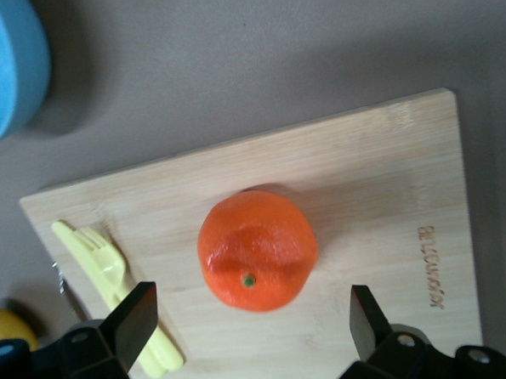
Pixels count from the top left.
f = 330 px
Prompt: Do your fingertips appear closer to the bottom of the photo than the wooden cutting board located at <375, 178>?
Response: Yes

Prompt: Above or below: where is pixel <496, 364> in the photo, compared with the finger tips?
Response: Below

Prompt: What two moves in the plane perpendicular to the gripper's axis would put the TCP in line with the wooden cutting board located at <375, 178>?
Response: Right by 0.075 m, up by 0.058 m

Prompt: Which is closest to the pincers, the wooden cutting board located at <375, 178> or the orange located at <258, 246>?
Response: The orange

